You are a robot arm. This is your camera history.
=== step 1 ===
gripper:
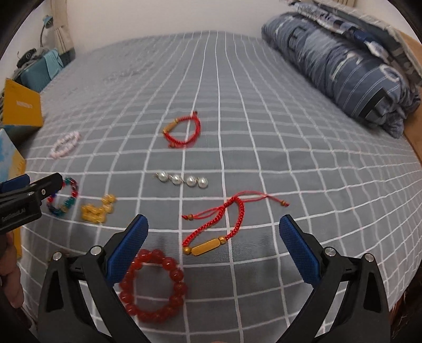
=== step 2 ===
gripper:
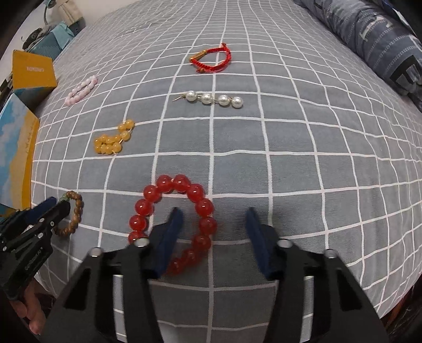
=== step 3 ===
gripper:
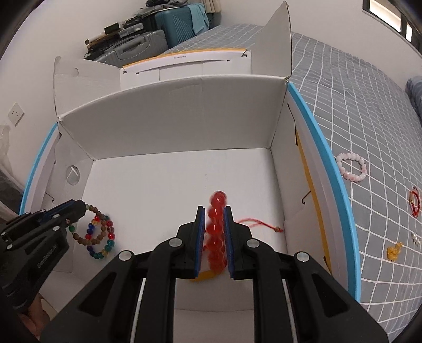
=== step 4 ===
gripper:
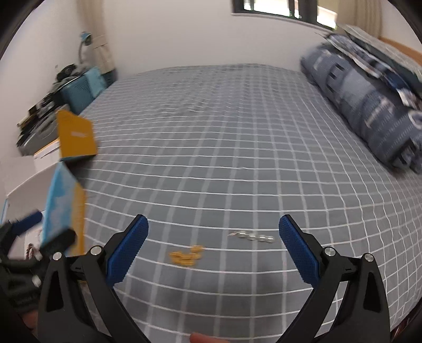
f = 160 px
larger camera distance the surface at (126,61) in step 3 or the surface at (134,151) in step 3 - The surface at (126,61) in step 3.
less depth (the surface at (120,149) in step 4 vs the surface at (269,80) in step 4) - The surface at (120,149) in step 4.
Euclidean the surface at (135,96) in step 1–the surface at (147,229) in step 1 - 34.2 centimetres.
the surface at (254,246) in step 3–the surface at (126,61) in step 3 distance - 83.5 centimetres.
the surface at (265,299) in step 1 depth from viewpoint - 11.6 centimetres.
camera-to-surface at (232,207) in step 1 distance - 17.5 centimetres.
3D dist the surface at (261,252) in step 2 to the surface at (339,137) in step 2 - 15.1 centimetres.
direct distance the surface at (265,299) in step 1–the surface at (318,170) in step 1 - 19.2 centimetres.
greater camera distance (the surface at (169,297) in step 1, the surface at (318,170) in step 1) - The surface at (318,170) in step 1.
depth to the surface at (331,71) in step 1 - 35.5 centimetres.
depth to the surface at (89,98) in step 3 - 22.8 centimetres.
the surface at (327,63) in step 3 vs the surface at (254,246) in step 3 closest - The surface at (254,246) in step 3.
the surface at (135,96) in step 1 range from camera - 32.6 centimetres.
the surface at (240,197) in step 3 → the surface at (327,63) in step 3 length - 80.7 centimetres.
